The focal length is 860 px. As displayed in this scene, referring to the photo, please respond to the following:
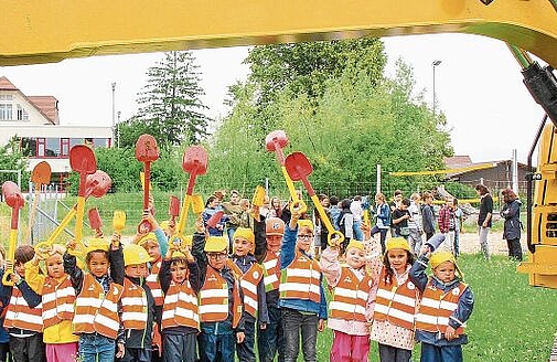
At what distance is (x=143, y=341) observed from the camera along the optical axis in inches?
268

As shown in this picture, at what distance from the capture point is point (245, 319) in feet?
23.5

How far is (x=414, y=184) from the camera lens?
2709 cm

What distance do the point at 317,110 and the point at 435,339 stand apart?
28898 mm

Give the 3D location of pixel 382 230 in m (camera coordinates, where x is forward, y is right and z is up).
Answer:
(20.21, 2.41, -1.14)

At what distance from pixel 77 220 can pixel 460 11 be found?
3329mm

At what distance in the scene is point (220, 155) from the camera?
32.1 metres

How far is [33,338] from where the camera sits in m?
6.72

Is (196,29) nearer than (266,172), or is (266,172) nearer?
(196,29)

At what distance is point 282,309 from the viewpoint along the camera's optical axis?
7.38 metres

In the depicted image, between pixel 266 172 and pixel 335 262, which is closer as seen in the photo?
pixel 335 262

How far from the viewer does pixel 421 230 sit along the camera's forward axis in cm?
1992

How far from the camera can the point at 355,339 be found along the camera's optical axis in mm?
7340

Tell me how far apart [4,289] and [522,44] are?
4218 millimetres

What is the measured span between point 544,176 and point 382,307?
1686 millimetres

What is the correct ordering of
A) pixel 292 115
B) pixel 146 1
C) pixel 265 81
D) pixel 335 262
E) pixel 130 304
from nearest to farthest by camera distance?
pixel 146 1
pixel 130 304
pixel 335 262
pixel 292 115
pixel 265 81

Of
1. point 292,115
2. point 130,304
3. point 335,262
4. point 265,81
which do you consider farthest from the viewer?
point 265,81

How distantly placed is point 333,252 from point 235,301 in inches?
51.2

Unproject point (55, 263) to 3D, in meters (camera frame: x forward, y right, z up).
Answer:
(6.73, -1.75, -0.65)

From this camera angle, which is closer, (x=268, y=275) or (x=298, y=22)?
(x=298, y=22)

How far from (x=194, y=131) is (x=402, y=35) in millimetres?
55391

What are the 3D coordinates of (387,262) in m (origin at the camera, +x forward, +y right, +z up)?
(7.37, 0.93, -0.69)

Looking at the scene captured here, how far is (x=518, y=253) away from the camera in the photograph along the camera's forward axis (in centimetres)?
1933
